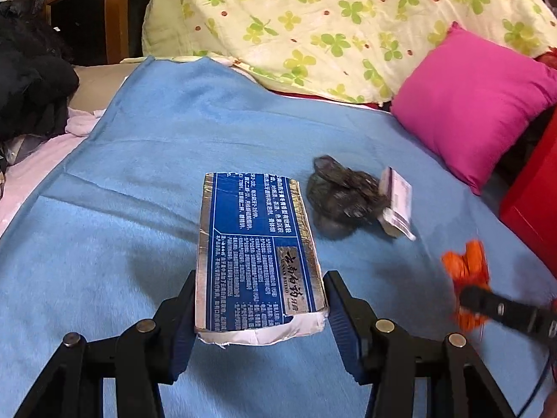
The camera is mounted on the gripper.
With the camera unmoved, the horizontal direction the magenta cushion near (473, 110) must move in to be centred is left.
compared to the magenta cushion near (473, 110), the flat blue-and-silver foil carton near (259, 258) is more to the left in this shot.
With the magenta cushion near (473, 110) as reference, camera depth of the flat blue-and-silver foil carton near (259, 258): closer.
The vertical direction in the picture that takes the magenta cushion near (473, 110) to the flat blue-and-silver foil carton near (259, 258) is down.
